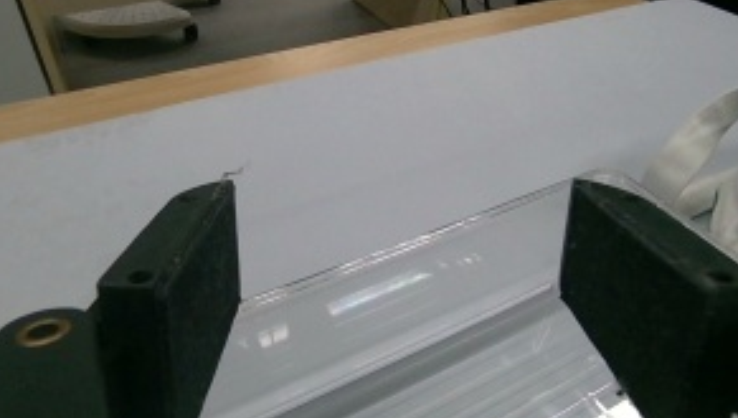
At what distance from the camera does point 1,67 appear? Point 1,67 has a depth from the camera of 1200 millimetres.
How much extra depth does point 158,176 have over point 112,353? The distance from the camera to point 158,176 exceeds that to point 112,353 by 295 millimetres.
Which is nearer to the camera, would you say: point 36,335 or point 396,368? Of point 396,368 and point 36,335, the one nearer the lens is point 36,335.
